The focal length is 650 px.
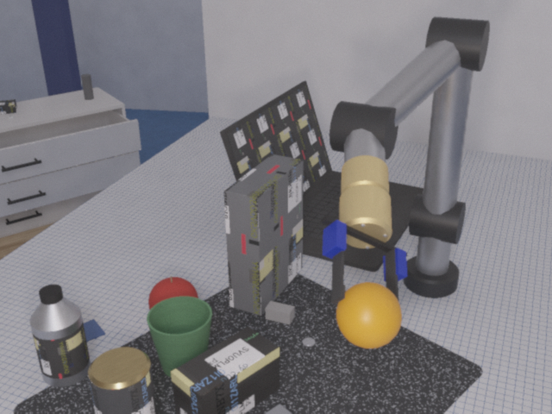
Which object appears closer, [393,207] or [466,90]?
[466,90]

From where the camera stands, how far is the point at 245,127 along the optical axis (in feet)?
4.06

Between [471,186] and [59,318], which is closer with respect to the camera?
[59,318]

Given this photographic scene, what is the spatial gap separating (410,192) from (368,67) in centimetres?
41.9

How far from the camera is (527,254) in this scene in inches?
47.34

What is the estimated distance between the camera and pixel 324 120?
177.8 centimetres

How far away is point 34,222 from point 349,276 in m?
1.48

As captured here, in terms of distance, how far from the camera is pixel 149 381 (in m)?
0.78

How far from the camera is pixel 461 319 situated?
1.03 m

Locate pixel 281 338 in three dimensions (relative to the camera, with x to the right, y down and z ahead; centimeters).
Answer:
(0.9, 20.2, 99.2)

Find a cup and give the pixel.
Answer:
(179, 322)

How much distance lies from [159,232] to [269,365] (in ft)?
1.69

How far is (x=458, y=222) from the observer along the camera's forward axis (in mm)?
1014

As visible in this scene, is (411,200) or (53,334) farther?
(411,200)

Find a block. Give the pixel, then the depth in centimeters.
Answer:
(279,312), 101.9 centimeters

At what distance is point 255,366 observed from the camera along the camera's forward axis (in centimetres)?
83.8

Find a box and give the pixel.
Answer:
(228,376)

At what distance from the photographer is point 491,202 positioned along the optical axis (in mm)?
1393

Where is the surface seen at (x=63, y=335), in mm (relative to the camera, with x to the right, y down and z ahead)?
(-286, 172, 868)

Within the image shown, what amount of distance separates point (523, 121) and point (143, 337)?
42.31 inches
